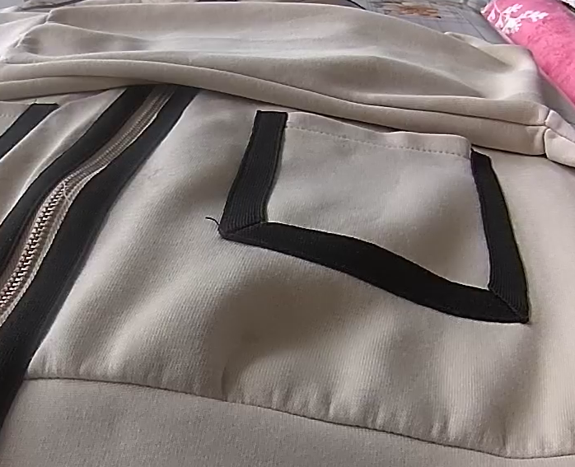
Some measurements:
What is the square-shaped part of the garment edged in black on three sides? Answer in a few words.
A patch pocket
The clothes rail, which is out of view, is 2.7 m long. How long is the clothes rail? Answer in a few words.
2.7 m
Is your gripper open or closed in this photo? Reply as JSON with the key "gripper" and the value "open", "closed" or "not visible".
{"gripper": "not visible"}
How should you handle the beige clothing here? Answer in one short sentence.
Grip a fold of the soft fabric gently and avoid snagging the loose thread or metal teeth.
Distance, the beige zip jacket seen at x=270, y=303 to the point at x=218, y=134?
0.11 m
